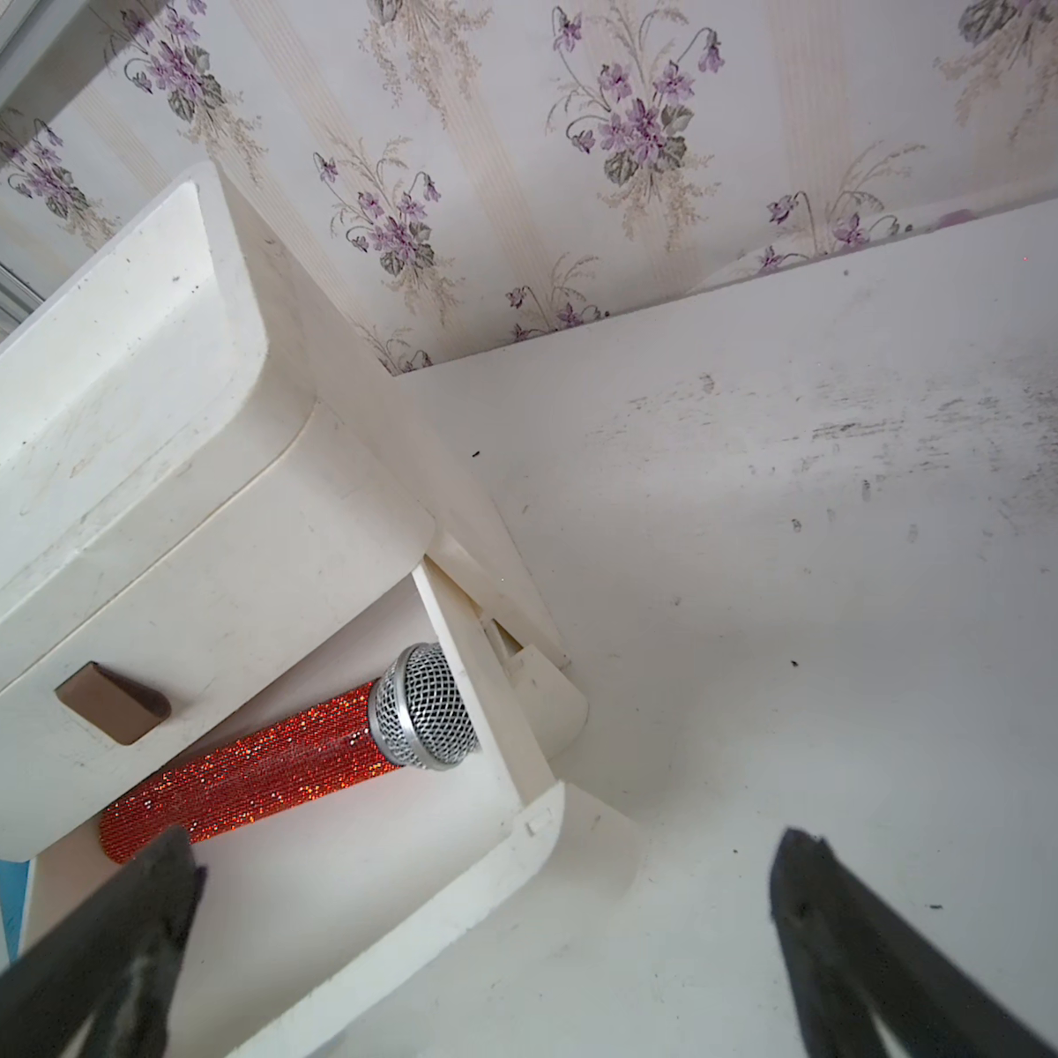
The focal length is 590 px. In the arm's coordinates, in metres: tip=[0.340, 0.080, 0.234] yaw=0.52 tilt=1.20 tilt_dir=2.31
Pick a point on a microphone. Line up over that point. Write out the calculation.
Microphone: pixel (280, 760)
Going straight down, the gripper lands at: (746, 978)
Gap right in the picture: about -0.164 m
Gap up in the picture: about 0.073 m
Picture right, in the arm's axes = (cos(yaw), sin(yaw)) = (cos(0.52), sin(0.52)) = (0.868, 0.497)
Picture up, in the arm's axes = (-sin(yaw), cos(yaw)) = (-0.497, 0.868)
Move = gap right * picture right + gap up * picture up = -0.164 * (0.868, 0.497) + 0.073 * (-0.497, 0.868) = (-0.179, -0.018) m
Goal = tip + move = (0.340, 0.080) + (-0.179, -0.018) = (0.161, 0.062) m
Length of the move = sqrt((-0.179)^2 + (-0.018)^2) = 0.180 m
Lined up before the move (within 0.02 m)? 0.180 >= 0.02, so no
